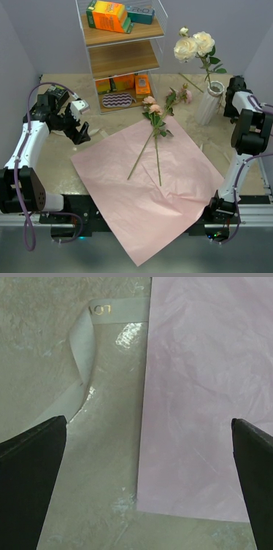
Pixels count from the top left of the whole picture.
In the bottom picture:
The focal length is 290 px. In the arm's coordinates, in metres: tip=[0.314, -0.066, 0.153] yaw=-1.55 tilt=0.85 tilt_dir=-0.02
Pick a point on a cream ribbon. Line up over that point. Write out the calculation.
Cream ribbon: at (82, 342)
Going straight down, the gripper lands at: (147, 403)
Offset right in the image ≈ -0.060 m
Offset up in the image ≈ 0.058 m
Image right, in the arm's axes = (cos(yaw), sin(yaw)) = (cos(-1.55), sin(-1.55)) = (0.021, -1.000)
Image up, in the arm's axes = (-sin(yaw), cos(yaw)) = (1.000, 0.021)
Move = offset right · image right + offset up · image up = -0.060 · (0.021, -1.000) + 0.058 · (1.000, 0.021) = (0.057, 0.061) m
Goal = tip + move = (0.314, -0.066) + (0.057, 0.061) = (0.371, -0.005) m
Distance to move = √(0.057² + 0.061²) = 0.083 m
Already lined up (within 0.02 m)? 0.083 ≥ 0.02, so no
